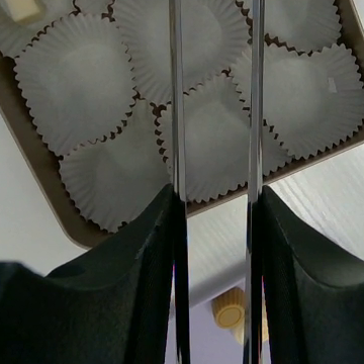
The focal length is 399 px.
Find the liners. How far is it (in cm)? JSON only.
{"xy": [69, 81], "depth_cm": 23.9}
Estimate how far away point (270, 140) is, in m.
0.225
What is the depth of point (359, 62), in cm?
21.2
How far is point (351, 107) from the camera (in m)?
0.230
